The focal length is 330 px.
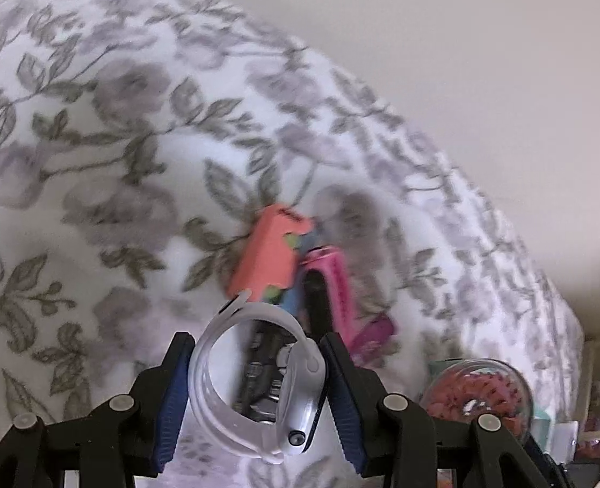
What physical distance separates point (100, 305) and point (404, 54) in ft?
1.200

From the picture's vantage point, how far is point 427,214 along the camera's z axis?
30.0 cm

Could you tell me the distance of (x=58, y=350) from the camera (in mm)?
138

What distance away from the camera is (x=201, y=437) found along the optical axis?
15.7 centimetres

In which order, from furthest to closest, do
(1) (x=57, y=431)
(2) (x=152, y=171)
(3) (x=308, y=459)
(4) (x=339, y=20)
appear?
(4) (x=339, y=20) > (2) (x=152, y=171) > (3) (x=308, y=459) > (1) (x=57, y=431)

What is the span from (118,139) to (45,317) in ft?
0.423

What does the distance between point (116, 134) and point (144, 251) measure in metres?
0.092

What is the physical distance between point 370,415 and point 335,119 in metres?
0.275

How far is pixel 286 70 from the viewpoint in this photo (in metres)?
0.293

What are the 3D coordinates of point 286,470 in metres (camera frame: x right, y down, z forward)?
(-0.004, 0.140, 0.170)

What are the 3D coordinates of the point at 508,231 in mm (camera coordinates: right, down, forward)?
(281, -19, 378)

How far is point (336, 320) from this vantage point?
18.0cm

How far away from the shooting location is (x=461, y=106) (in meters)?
0.324

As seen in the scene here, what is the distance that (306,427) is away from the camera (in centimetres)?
8.8

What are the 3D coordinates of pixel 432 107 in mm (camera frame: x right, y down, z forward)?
(157, -157, 338)

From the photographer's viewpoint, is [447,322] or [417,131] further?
[417,131]

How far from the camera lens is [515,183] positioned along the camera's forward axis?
358 millimetres

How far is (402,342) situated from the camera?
240 millimetres

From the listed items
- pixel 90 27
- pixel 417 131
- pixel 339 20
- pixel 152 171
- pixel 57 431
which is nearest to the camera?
pixel 57 431

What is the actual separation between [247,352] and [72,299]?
0.108 meters

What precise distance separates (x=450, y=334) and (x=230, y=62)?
0.315 m

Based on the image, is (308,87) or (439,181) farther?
(439,181)
